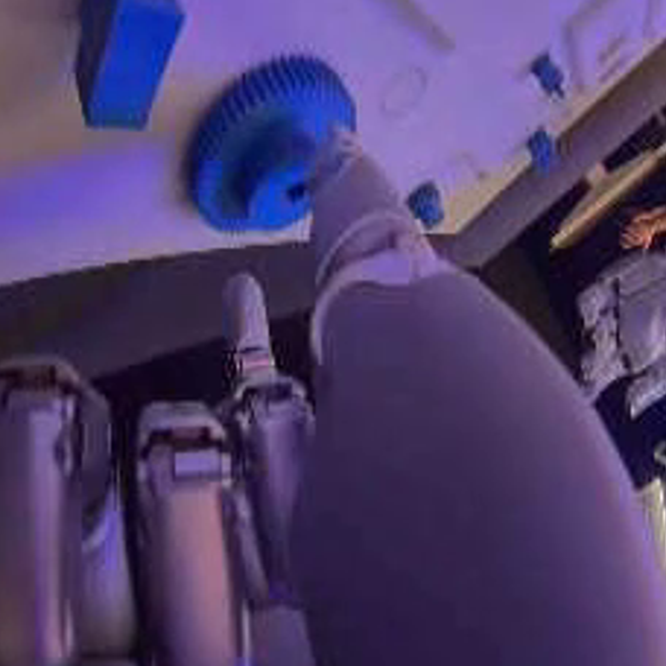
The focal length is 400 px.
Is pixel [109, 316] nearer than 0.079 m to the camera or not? No.
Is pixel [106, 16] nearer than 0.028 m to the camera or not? No.
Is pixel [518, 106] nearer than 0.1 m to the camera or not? No.
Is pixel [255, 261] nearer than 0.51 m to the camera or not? Yes.
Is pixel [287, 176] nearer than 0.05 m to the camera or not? No.
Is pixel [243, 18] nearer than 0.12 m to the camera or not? Yes.
